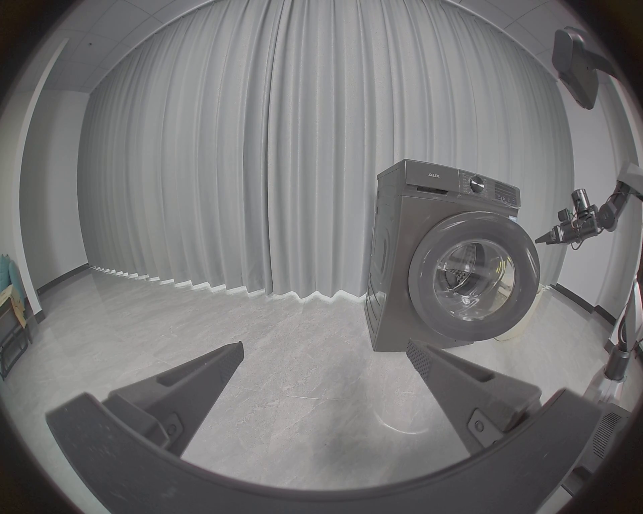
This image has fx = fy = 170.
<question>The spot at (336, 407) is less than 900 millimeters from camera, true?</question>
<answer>Yes.</answer>
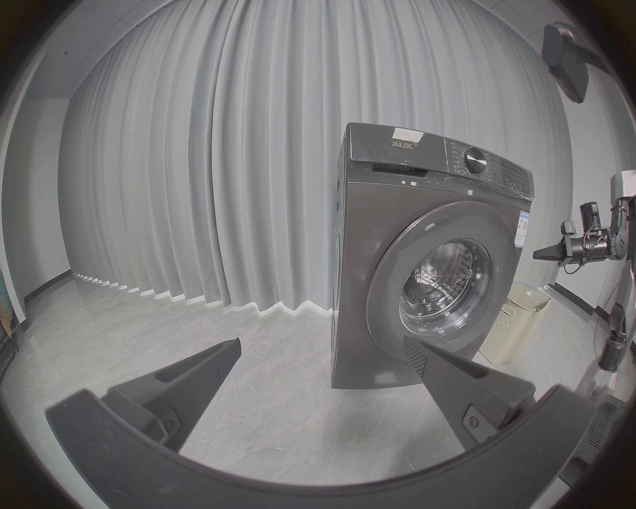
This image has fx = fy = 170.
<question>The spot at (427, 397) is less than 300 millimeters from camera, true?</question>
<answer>No.</answer>
